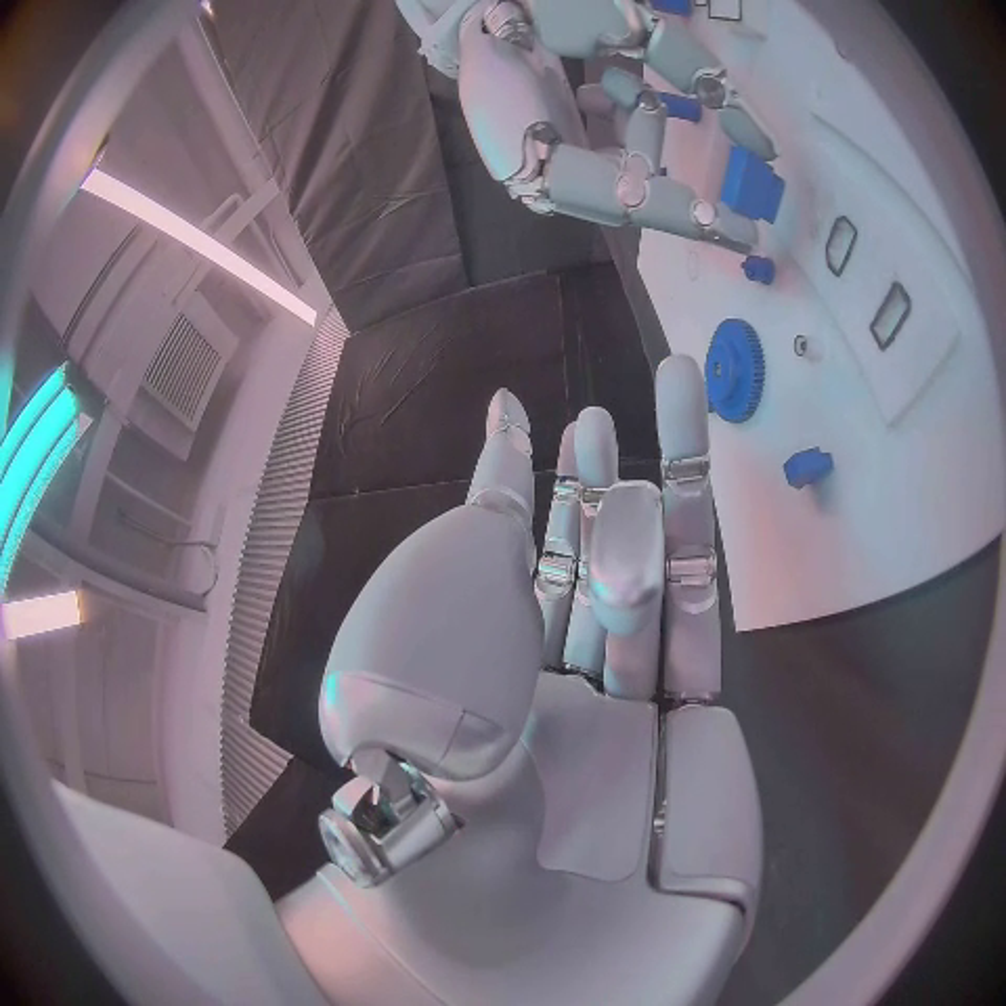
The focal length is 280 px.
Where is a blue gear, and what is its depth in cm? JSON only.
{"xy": [736, 367], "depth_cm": 14.5}
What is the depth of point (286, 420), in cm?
136.2
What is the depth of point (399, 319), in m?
1.25
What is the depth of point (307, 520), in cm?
100.6
